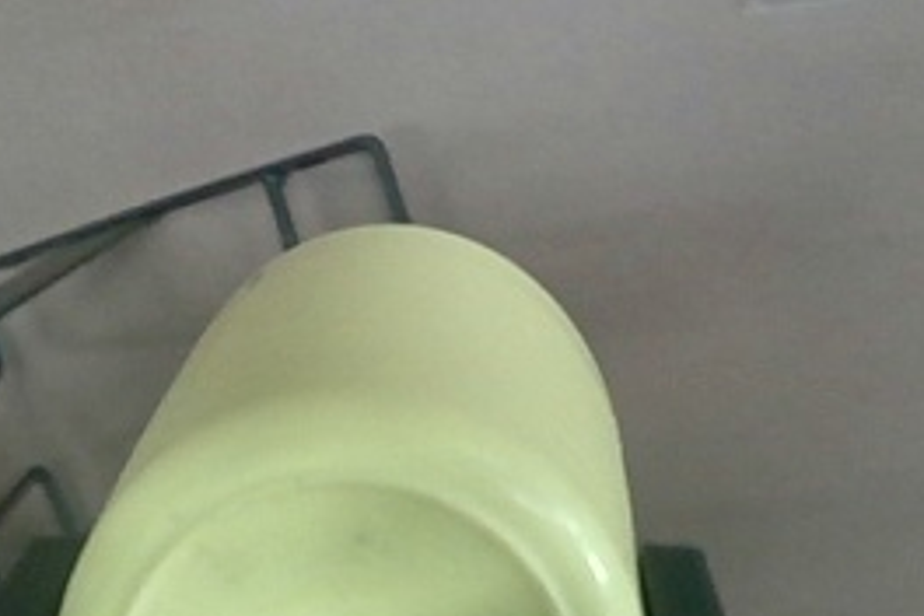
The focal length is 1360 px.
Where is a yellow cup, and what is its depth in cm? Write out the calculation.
Pixel: (358, 614)
Edge pixels: (68, 586), (638, 586)
Apparent size = 638 - 68 = 570 px
Real size ≈ 5.3 cm
Distance = focal length * real size / apparent size = 1360 * 5.3 / 570 = 12.6 cm
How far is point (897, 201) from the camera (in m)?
0.323
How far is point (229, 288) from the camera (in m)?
0.330
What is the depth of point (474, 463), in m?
0.122
